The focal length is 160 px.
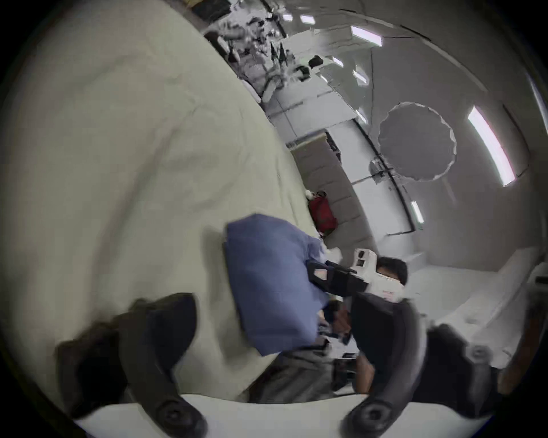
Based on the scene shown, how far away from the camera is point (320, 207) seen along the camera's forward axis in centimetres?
101.8

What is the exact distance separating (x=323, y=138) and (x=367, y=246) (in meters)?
0.985

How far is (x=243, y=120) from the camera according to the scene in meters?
0.399

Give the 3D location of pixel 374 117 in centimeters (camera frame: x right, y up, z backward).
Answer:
(523.4, 534.8, -634.8)

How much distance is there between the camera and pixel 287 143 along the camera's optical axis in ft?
8.996

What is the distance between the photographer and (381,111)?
5486 millimetres

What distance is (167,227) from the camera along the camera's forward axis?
0.335 feet

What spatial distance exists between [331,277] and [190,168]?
0.255 metres

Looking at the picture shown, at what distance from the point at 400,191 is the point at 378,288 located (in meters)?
7.304

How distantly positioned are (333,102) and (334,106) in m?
0.119

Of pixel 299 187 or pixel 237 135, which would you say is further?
pixel 299 187

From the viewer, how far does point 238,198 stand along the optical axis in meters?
0.223

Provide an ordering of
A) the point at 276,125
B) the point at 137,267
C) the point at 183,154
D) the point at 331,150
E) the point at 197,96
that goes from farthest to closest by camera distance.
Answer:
1. the point at 276,125
2. the point at 331,150
3. the point at 197,96
4. the point at 183,154
5. the point at 137,267

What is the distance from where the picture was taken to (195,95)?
0.646 ft

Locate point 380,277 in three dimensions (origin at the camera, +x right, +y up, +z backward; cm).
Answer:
(19.8, -10.8, -24.9)

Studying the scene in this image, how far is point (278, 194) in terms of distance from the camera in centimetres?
44.6

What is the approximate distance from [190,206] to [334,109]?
3.398 metres

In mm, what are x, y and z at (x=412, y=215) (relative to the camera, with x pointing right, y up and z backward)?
(5532, 162, -4947)

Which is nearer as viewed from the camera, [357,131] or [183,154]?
[183,154]

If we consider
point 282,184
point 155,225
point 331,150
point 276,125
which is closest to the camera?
point 155,225

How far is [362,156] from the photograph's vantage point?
6058mm

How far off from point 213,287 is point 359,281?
0.237 meters

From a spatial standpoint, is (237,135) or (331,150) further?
(331,150)
